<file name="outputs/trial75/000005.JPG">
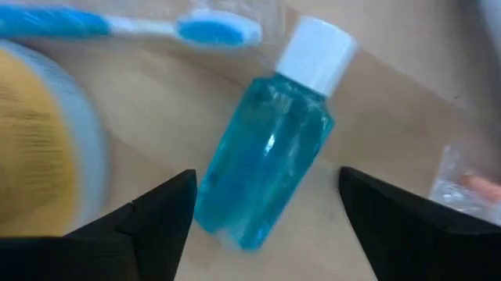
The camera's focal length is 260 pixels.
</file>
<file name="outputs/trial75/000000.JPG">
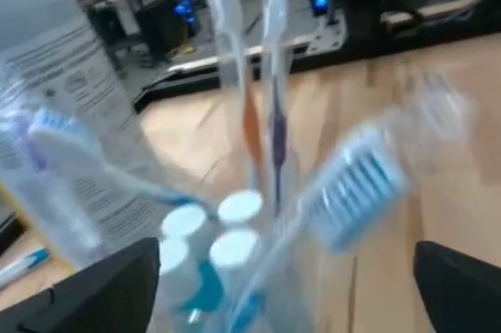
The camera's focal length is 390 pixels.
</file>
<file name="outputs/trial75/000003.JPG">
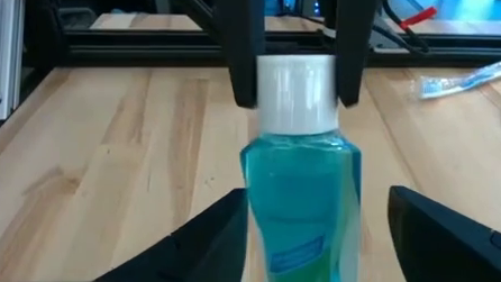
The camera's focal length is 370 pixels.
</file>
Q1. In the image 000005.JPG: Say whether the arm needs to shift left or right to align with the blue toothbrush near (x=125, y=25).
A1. Left.

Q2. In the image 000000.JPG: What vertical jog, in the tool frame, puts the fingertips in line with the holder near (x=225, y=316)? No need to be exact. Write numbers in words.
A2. Down five centimetres.

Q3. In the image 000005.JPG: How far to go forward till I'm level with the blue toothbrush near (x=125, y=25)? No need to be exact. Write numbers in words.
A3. Three centimetres.

